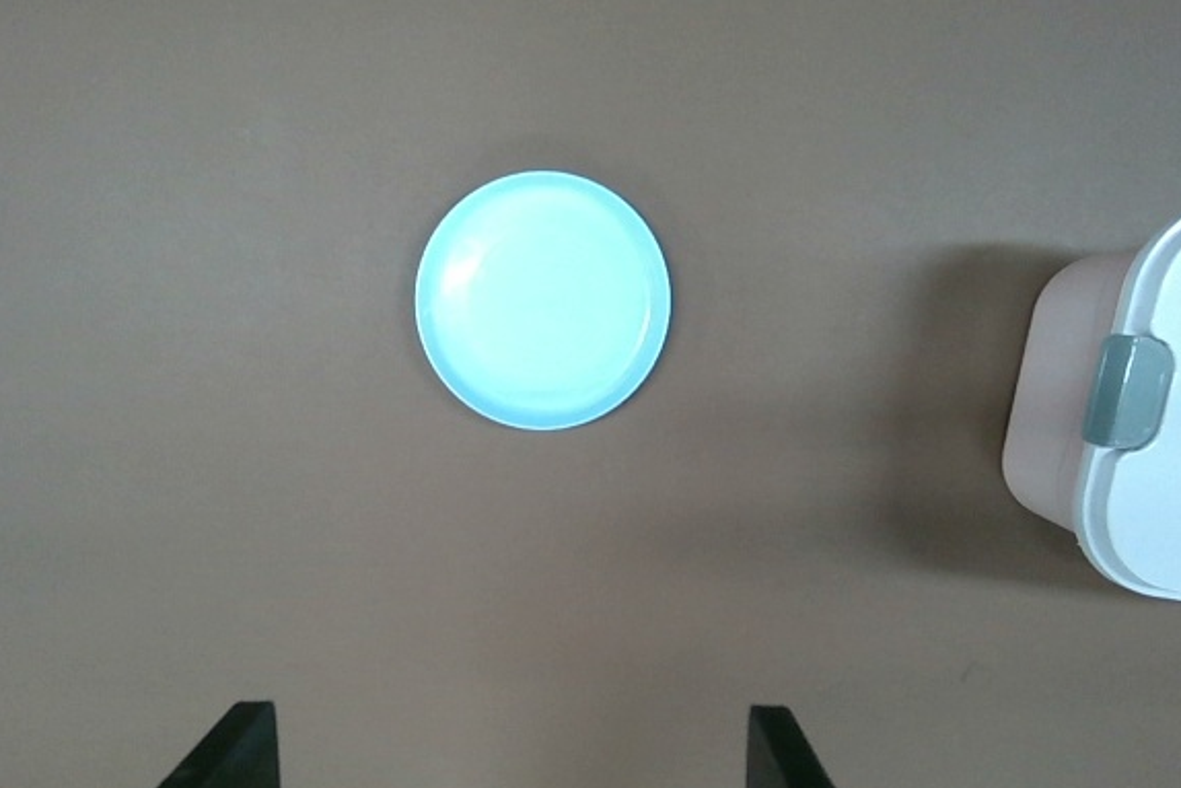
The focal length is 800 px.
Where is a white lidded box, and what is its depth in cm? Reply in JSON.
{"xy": [1142, 431], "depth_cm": 45.9}
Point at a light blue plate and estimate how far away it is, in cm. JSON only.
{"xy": [546, 303], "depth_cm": 59.5}
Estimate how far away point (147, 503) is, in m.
0.63
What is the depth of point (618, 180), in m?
0.59
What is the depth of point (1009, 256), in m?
0.60
